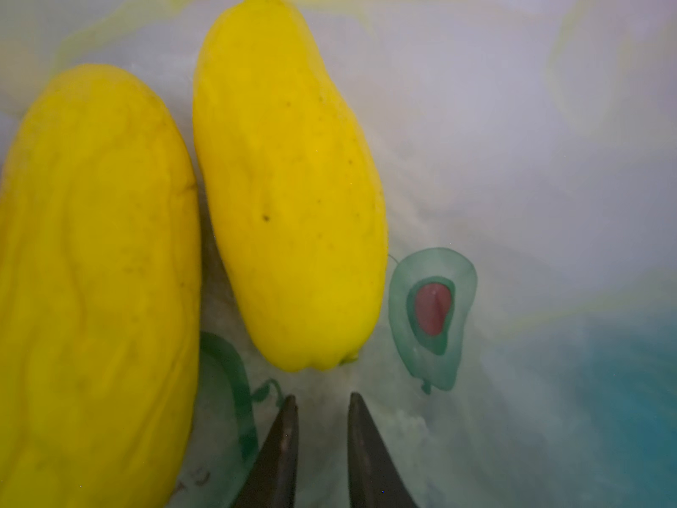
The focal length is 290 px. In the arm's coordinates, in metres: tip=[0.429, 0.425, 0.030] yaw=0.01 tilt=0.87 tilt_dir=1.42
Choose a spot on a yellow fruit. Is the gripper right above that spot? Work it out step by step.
Yellow fruit: pixel (77, 346)
Where the gripper would land: (313, 407)
Gap right in the image ≈ -0.054 m
Gap up in the image ≈ 0.016 m
Image right, in the arm's axes = (cos(yaw), sin(yaw)) = (cos(0.01), sin(0.01)) = (1.000, 0.010)
Image up, in the arm's axes = (-sin(yaw), cos(yaw)) = (-0.010, 1.000)
Move = gap right * image right + gap up * image up = -0.054 * (1.000, 0.010) + 0.016 * (-0.010, 1.000) = (-0.054, 0.015) m
New position = tip + move = (0.429, 0.425) + (-0.054, 0.015) = (0.375, 0.440) m
Distance to move = sqrt((-0.054)^2 + 0.015^2) = 0.056 m
Lined up (within 0.02 m)? 0.056 >= 0.02, so no
